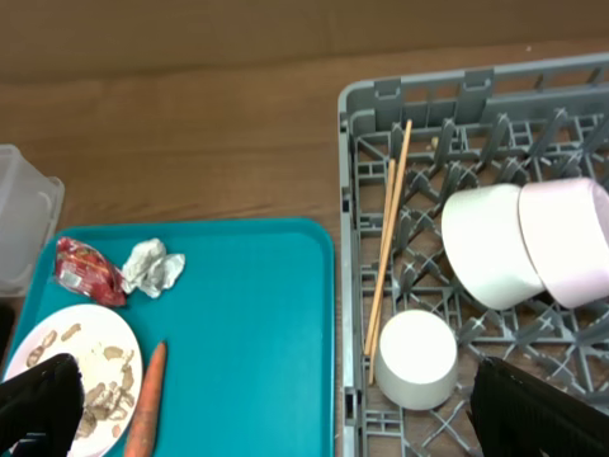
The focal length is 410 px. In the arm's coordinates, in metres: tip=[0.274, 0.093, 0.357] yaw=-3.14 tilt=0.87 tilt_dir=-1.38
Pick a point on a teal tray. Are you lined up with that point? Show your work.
Teal tray: at (241, 319)
Going straight down, the gripper lands at: (344, 402)
Offset right in the picture ≈ -0.121 m
Offset up in the picture ≈ 0.092 m
Picture right, in the arm's axes = (cos(yaw), sin(yaw)) = (cos(-3.14), sin(-3.14)) = (-1.000, -0.002)
Picture up, in the arm's axes = (-sin(yaw), cos(yaw)) = (0.002, -1.000)
Move = offset right × picture right + offset up × picture up = -0.121 × (-1.000, -0.002) + 0.092 × (0.002, -1.000) = (0.121, -0.092) m
Goal = tip + move = (0.274, 0.093) + (0.121, -0.092) = (0.395, 0.001) m
Length of the move = √(0.121² + (-0.092)²) = 0.152 m
Lined up (within 0.02 m)? 0.152 ≥ 0.02, so no
